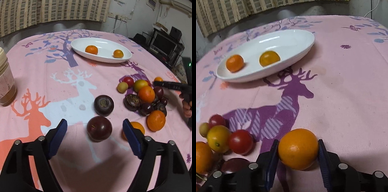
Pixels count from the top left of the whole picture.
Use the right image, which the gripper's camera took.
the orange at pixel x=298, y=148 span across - 3 centimeters
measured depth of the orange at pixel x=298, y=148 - 10 centimeters
